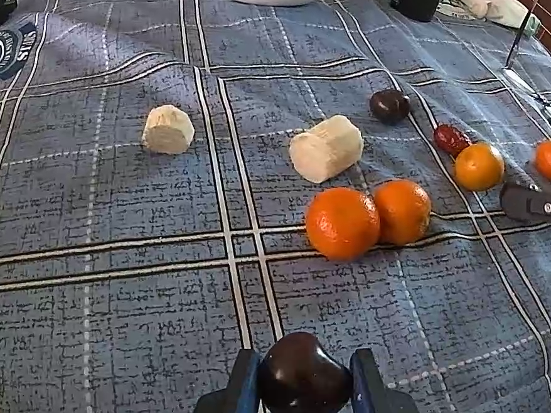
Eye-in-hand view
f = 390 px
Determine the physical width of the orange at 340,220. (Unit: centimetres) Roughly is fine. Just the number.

4

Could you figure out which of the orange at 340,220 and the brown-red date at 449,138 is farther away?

brown-red date

